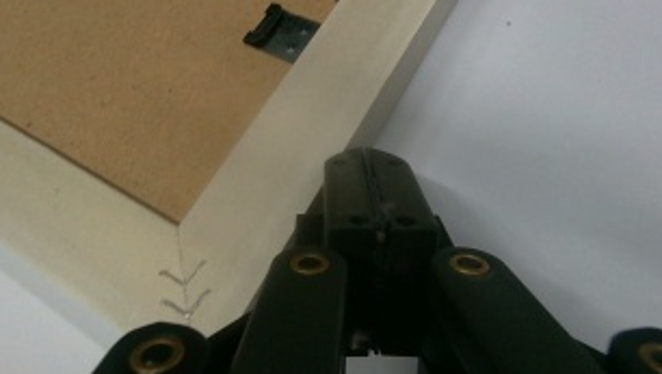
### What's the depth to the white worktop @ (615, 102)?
around 0.123 m

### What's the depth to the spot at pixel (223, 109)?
around 0.149 m

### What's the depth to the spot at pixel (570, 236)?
around 0.110 m

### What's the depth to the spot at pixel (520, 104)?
around 0.125 m

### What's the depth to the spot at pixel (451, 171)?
around 0.120 m

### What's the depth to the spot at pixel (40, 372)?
around 0.110 m

